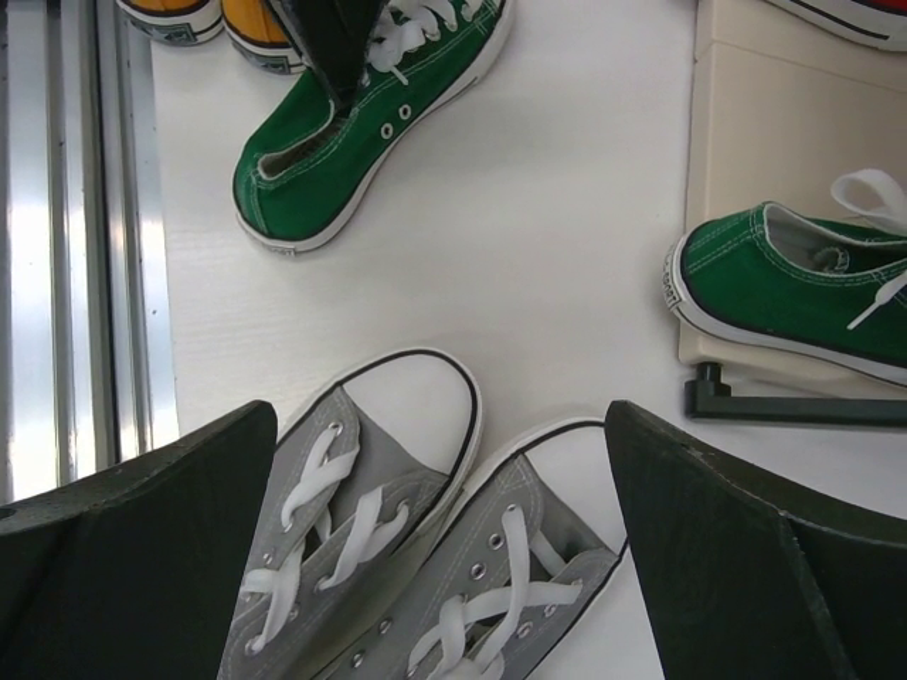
### Of the grey shoe located at column 530, row 548 and the green shoe located at column 306, row 169, which is farther away from the fingertips on the gripper?
the green shoe

### Which lateral direction increases the gripper's distance from the white toe cap located at column 417, row 397?
right

### in the picture, is the white toe cap located at column 417, row 397 down or up relative to the green shoe located at column 306, row 169?
down

